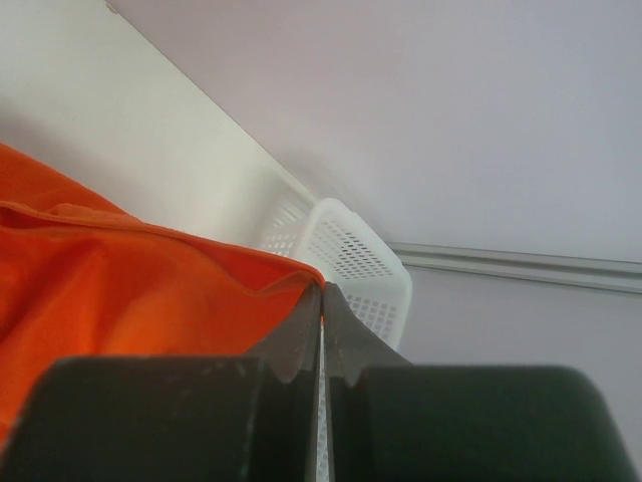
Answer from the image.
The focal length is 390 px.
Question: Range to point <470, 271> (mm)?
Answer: Maybe 545 millimetres.

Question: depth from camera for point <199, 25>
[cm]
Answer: I'd say 31.8 centimetres.

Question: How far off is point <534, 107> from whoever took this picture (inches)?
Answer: Estimated at 10.9 inches.

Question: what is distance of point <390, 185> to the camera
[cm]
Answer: About 45.3 centimetres.

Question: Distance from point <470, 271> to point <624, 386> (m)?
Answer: 0.209 metres

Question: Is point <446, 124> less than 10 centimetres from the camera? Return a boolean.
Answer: False

